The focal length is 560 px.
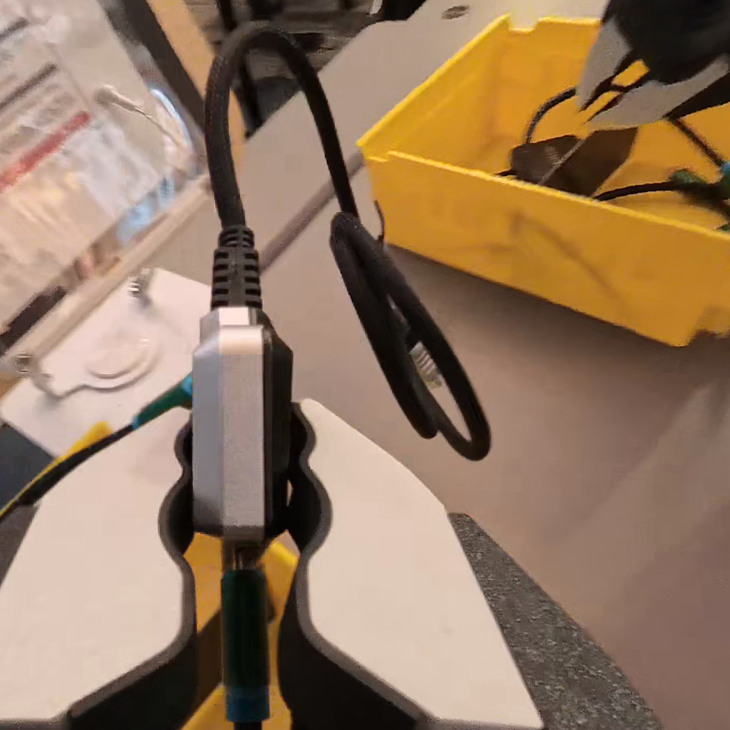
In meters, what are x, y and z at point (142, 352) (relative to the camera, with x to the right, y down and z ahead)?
(-0.216, -0.011, 0.507)

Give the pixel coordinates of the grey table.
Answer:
(595,504)

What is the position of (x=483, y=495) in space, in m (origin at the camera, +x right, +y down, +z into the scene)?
(0.073, 0.092, 0.398)

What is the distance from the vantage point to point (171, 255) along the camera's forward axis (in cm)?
61.9

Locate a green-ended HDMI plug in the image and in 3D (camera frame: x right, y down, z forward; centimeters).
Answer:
[243,635], at (-2.6, 5.7, 10.8)

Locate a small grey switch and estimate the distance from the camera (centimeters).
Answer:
[229, 432], 9.5 centimeters

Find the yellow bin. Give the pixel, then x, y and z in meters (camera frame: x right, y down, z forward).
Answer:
(559, 243), at (0.128, -0.080, 0.459)

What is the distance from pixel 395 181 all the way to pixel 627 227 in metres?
0.182

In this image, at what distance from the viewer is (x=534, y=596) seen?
82mm

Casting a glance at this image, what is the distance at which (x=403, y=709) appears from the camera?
0.061 metres

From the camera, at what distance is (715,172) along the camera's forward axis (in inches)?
22.48

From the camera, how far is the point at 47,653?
0.190 ft

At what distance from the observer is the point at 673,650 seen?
12.93 inches

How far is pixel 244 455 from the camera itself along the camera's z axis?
0.096 meters

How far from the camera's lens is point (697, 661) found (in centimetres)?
32.4
